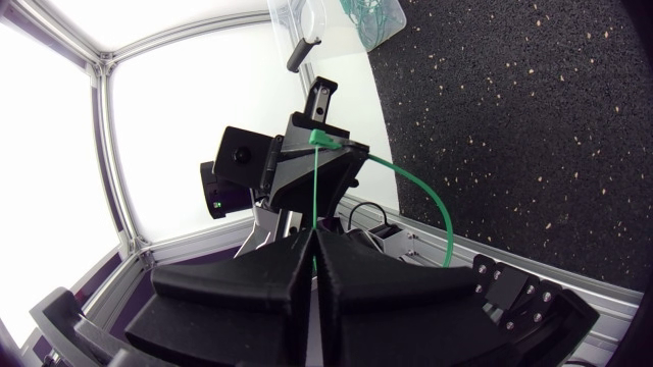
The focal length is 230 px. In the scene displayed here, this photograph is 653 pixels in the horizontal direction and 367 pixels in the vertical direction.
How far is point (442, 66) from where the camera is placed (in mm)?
276

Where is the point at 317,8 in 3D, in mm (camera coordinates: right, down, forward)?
(1, -191, 223)

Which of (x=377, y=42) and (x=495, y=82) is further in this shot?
(x=377, y=42)

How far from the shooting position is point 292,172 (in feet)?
0.474

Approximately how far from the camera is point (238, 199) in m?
0.244

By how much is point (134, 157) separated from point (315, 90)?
74.7cm

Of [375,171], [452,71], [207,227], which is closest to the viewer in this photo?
[452,71]

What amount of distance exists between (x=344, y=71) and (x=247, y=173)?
47.7 cm

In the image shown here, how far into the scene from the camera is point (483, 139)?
250mm

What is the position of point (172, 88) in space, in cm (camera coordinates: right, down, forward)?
(-48.7, -28.4, 63.9)

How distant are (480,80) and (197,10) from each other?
79.0 cm

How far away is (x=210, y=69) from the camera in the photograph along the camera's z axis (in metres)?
0.677

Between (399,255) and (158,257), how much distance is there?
75.1 centimetres

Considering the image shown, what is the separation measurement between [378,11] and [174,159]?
71.1 centimetres

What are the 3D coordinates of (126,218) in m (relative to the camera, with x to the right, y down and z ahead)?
(-0.652, 0.160, 0.582)

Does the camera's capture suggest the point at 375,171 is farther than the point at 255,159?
Yes

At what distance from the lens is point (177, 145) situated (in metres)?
0.665

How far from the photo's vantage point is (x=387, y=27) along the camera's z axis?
297 millimetres

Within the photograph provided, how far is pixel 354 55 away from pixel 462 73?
0.307 meters

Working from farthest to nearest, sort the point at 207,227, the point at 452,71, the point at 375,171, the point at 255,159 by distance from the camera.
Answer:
the point at 207,227
the point at 375,171
the point at 452,71
the point at 255,159

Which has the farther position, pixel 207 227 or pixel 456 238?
pixel 207 227

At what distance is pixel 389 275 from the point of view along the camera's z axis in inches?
1.93

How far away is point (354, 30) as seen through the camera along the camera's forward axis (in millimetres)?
281
